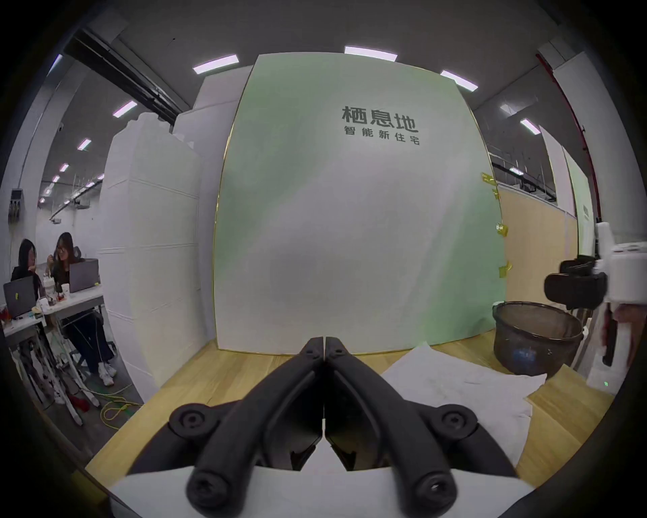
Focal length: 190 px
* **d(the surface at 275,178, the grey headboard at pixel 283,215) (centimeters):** Can't see any grey headboard.
* **viewer distance to the surface at 362,182 (centimeters):** 55
* **garment (x, y):** 454,382
